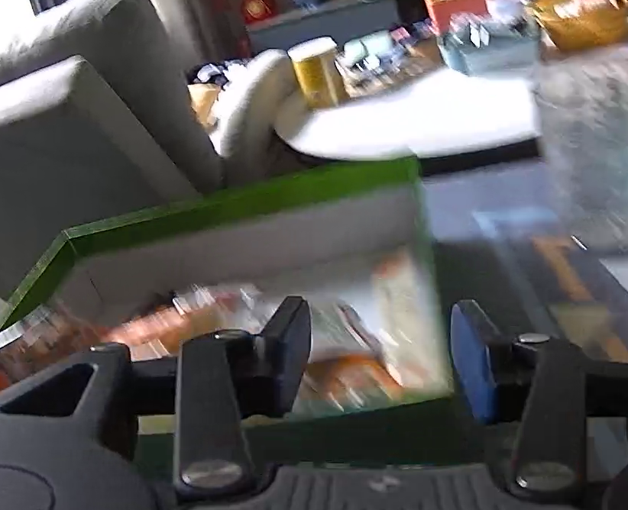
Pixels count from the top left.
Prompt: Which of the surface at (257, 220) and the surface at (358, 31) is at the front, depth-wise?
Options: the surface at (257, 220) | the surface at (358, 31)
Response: the surface at (257, 220)

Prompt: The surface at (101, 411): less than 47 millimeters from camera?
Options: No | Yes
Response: No

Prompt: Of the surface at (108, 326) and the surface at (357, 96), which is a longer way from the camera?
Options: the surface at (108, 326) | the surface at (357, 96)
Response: the surface at (357, 96)

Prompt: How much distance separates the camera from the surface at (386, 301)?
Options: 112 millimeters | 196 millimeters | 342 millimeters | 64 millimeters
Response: 342 millimeters

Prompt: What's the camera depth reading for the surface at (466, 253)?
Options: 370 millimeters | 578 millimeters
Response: 370 millimeters

